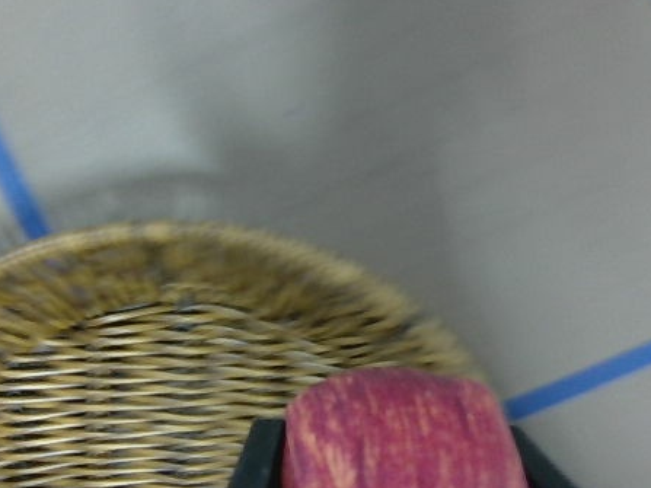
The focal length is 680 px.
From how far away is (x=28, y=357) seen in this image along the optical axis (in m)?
0.262

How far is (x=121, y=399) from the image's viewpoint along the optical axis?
0.878ft

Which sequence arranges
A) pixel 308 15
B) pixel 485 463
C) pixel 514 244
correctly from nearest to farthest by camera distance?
1. pixel 485 463
2. pixel 308 15
3. pixel 514 244

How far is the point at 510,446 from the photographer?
133mm

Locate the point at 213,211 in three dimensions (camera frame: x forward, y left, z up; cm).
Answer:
(25.9, 4.3, 1.2)

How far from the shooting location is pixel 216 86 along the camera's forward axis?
24.9cm

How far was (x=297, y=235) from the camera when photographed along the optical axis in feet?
0.859

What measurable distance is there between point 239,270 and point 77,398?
9.1 cm

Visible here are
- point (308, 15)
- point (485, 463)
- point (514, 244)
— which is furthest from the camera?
point (514, 244)

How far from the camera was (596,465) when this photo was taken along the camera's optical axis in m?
0.285

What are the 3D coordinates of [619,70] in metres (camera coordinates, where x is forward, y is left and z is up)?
(0.249, -0.108, 0.064)

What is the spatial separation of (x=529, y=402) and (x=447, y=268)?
6.8 cm

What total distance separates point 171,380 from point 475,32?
175 mm

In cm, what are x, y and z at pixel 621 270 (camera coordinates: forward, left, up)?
(26.7, -11.6, -1.0)

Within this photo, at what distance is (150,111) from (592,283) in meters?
0.182

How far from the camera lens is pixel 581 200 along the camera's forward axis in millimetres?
260

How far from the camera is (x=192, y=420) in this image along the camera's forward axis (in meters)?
0.270

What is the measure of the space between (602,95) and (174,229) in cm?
16.3

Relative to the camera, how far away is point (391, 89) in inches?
9.83

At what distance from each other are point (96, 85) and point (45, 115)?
22 mm

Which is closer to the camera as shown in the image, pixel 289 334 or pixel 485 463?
pixel 485 463

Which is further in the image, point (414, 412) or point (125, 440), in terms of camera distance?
point (125, 440)

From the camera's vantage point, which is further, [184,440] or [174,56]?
[184,440]
